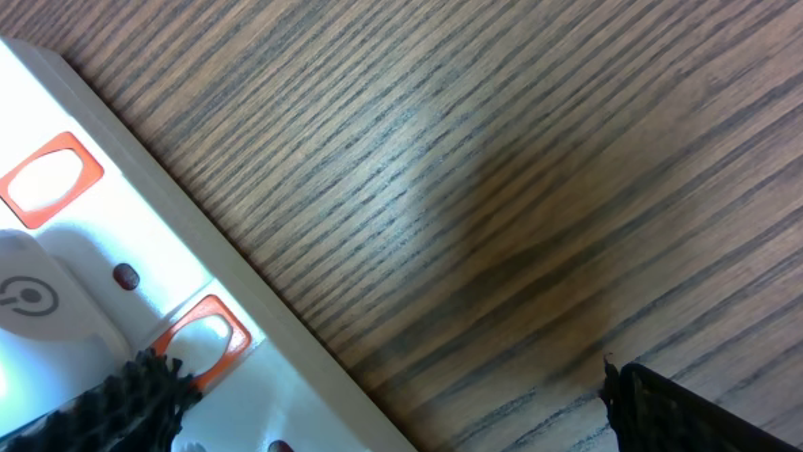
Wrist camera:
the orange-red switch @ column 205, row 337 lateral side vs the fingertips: Left
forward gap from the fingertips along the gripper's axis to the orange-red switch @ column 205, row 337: 1.0 centimetres
